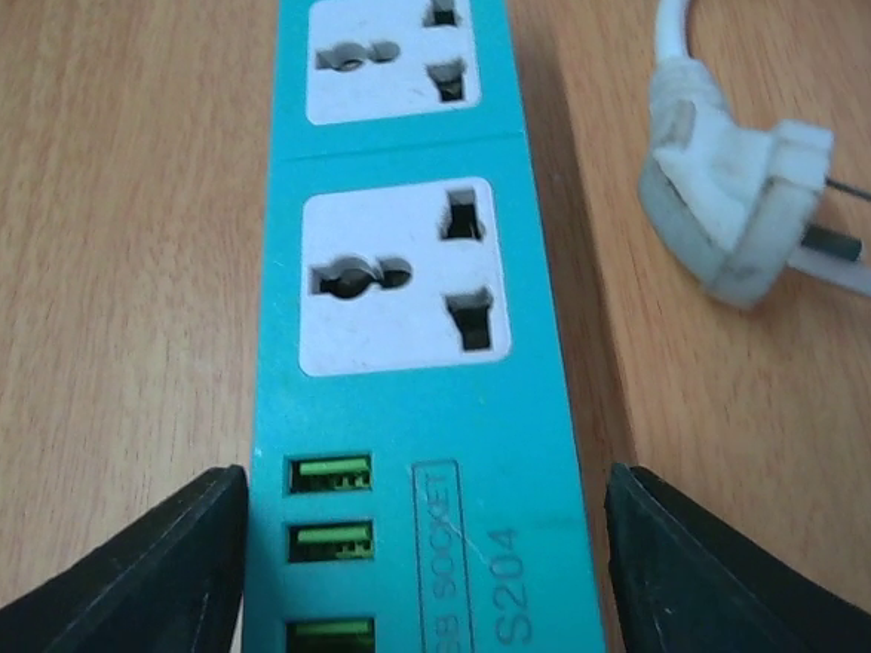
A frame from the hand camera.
Going sideways from the left border of the picture to the socket block near [419, 512], would the path cross the plug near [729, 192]'s horizontal position?
1) no
2) yes
1
In image coordinates where y increases downward, which object has the smaller y value: the plug or the socket block near [419, 512]?
1) the socket block
2) the plug
2
If the robot grabbed at the view's centre and missed the plug, on which side of the plug did that attempt land, right or left?
1) right
2) left
2
